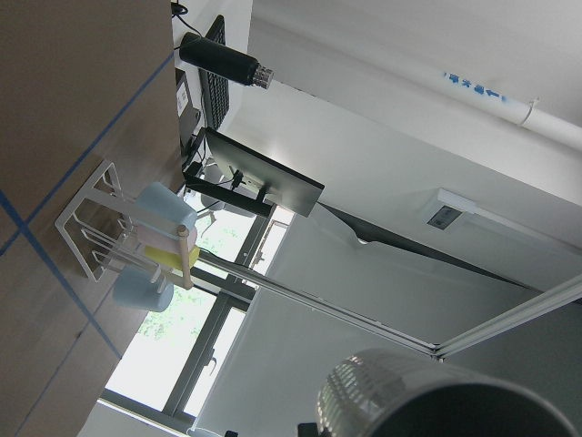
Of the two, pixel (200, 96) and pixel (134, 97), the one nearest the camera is pixel (134, 97).
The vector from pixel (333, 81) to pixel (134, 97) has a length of 1.88m.
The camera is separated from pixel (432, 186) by 2.58m.
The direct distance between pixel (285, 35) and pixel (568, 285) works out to 2.11m.
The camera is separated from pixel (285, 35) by 2.49m.
